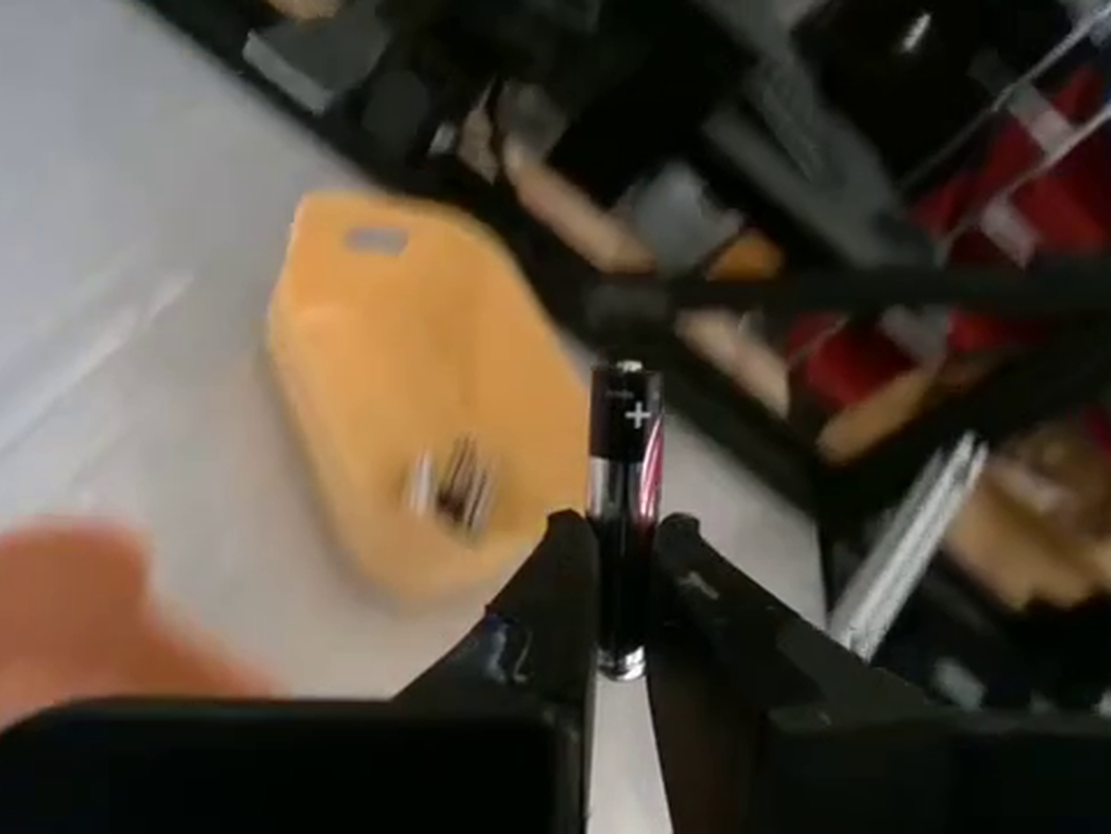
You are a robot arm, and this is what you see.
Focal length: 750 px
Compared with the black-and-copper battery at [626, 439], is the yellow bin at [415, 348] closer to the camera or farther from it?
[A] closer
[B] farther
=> [B]
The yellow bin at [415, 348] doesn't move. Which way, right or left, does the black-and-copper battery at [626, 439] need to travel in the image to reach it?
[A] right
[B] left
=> [B]
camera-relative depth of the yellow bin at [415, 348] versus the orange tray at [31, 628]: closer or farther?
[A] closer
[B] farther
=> [B]
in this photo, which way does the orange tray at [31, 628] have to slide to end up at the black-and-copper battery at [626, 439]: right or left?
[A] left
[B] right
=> [B]
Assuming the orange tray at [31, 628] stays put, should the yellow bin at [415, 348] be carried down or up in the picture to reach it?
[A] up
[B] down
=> [B]
